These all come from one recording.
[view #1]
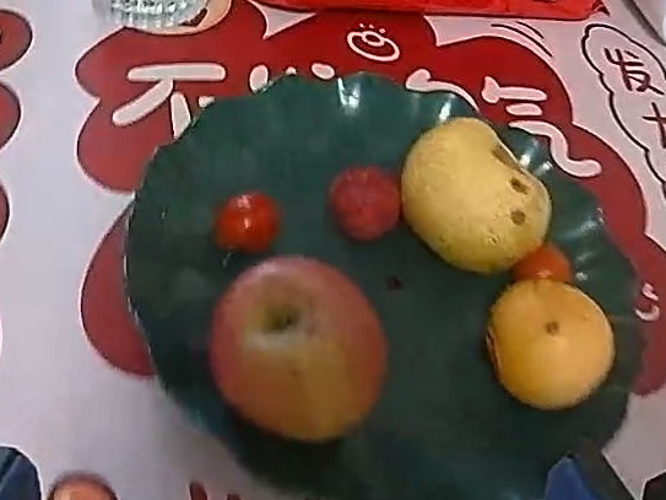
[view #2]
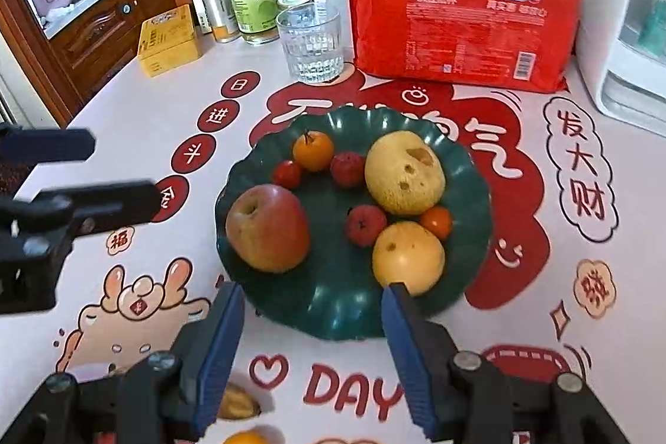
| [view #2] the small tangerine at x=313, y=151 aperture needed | 39 millimetres. |
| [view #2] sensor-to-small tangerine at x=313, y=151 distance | 338 millimetres. |
